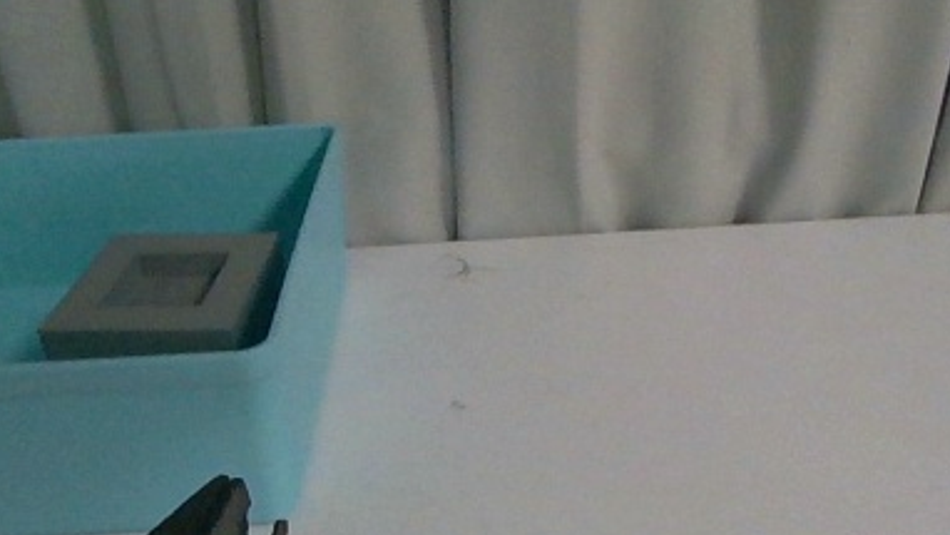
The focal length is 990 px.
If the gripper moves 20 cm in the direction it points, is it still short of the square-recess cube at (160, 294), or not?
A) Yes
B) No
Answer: A)
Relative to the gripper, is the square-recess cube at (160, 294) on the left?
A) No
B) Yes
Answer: B)
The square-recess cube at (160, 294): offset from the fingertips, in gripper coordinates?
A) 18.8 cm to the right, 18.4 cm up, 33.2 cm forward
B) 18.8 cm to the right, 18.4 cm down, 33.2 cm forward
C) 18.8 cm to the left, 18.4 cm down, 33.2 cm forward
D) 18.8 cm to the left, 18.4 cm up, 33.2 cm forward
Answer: C)
